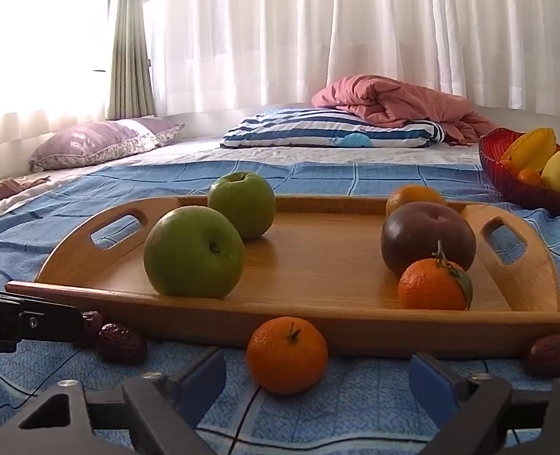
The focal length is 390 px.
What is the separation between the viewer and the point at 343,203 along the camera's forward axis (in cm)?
41.8

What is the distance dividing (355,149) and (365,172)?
1.571 ft

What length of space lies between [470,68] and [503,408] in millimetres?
1805

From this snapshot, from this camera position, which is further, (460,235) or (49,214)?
(49,214)

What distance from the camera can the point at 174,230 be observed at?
216 mm

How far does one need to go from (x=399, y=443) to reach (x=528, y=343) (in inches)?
3.59

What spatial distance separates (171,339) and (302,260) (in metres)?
0.12

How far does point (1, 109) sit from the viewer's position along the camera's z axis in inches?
45.45

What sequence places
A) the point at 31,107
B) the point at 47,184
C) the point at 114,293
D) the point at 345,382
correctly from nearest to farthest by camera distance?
the point at 345,382, the point at 114,293, the point at 47,184, the point at 31,107

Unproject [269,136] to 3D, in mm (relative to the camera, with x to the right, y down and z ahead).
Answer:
(-38, -295, 1256)

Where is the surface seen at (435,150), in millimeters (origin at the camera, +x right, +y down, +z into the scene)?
(447, -232, 1078)

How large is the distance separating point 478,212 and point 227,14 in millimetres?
1740

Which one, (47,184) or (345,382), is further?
(47,184)

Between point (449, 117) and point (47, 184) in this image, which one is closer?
point (47, 184)

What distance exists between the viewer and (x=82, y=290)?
218mm

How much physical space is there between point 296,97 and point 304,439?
1.74m

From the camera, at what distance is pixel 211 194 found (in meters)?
0.34

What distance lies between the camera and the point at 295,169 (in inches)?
27.95

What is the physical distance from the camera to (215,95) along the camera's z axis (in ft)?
5.98

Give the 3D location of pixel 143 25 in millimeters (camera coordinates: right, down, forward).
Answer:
(-685, -996, 1675)

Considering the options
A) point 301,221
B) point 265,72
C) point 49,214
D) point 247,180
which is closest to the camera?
point 247,180

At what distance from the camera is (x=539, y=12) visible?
1.33 meters

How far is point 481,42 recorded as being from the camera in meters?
1.47
